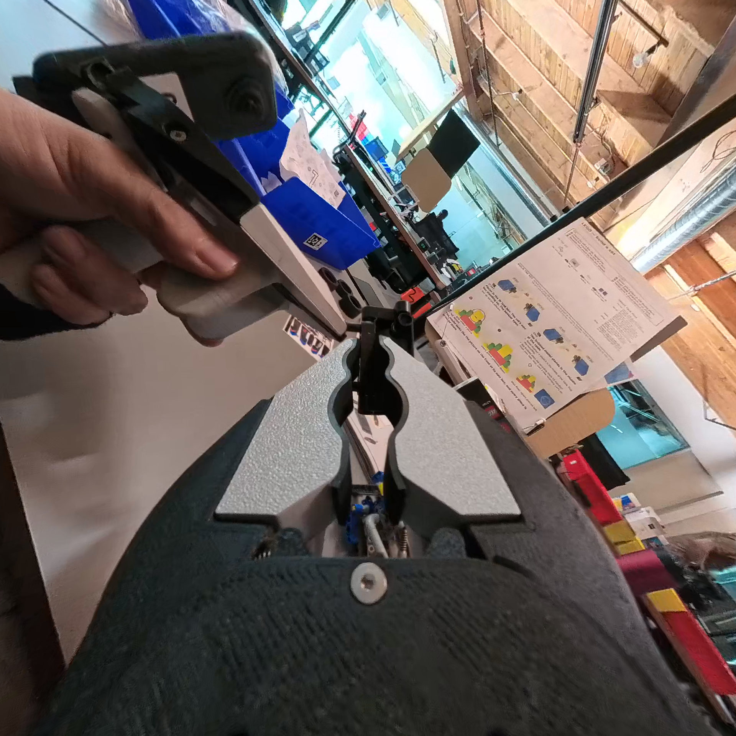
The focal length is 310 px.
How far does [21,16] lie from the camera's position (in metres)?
0.321

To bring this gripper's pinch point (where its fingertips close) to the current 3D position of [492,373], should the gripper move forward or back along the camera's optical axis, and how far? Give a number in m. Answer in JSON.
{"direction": "forward", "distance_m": 0.431}

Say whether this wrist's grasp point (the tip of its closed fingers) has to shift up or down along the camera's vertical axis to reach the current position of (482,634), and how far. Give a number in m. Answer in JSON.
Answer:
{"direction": "down", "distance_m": 0.053}

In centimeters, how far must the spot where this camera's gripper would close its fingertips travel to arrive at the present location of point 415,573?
11.3

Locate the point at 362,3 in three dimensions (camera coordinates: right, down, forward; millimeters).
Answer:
(-79, -5207, 4408)

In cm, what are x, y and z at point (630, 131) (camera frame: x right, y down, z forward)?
(327.3, -294.4, 384.6)

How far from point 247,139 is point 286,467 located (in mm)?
657

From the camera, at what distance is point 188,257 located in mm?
124

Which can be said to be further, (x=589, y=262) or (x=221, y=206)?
(x=589, y=262)

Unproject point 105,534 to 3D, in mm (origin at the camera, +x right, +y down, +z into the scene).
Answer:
(-134, 85, 158)

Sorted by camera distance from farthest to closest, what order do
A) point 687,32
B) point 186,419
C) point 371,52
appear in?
point 371,52, point 687,32, point 186,419

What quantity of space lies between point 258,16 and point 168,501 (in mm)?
3912

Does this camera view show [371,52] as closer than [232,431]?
No

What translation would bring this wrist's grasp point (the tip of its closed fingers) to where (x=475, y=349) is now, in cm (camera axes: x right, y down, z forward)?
(20.8, -2.2, 44.4)

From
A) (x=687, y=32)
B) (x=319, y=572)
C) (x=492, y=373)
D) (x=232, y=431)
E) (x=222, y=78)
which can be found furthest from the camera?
(x=687, y=32)

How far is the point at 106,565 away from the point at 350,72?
6465 millimetres

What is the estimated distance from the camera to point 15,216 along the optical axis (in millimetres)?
123

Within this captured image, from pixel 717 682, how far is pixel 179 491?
2574 millimetres

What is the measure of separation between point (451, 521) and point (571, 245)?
77.5 centimetres

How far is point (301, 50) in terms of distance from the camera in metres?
3.296

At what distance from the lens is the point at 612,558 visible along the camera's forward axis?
0.186 feet

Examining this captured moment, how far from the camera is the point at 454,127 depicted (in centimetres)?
180.7

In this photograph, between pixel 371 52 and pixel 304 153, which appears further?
pixel 371 52

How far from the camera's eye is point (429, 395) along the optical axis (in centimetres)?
9.7

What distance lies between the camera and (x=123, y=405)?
197mm

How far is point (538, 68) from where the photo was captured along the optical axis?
470.3 cm

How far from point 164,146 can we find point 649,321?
805 mm
